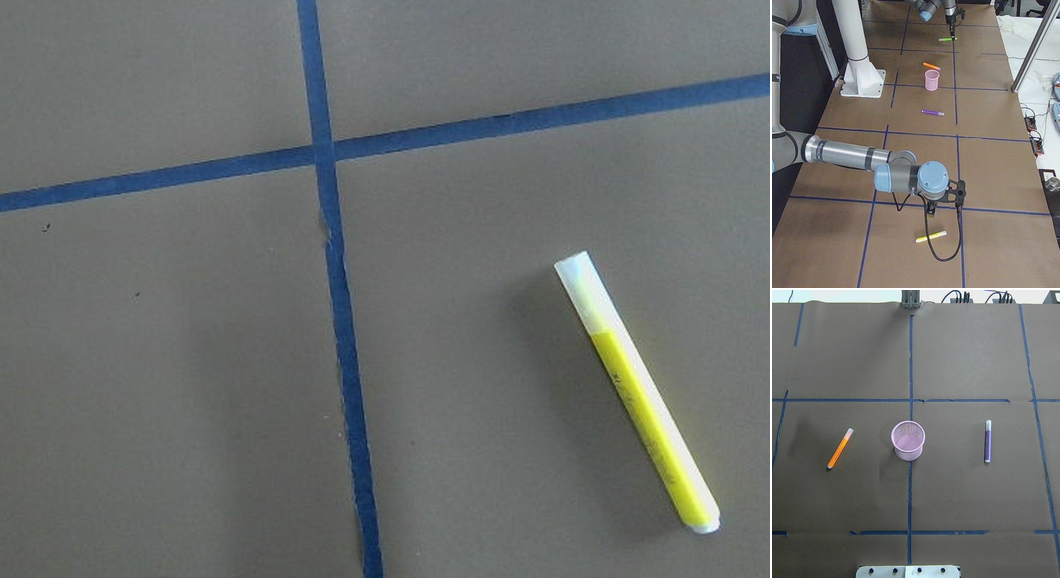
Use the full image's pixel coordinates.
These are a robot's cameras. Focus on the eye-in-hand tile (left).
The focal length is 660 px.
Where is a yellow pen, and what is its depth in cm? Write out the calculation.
Position in the image: (637, 391)
Edge pixels: (570, 257), (709, 532)
Size in pixels = sqrt((709 - 570)^2 + (532 - 257)^2) = 308 px
True size: about 13.4 cm
Distance = focal length * true size / size in pixels = 660 * 13.4 / 308 = 28.7 cm
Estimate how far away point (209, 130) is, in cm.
34.9
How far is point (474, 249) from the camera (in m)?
0.320
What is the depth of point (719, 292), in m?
0.299
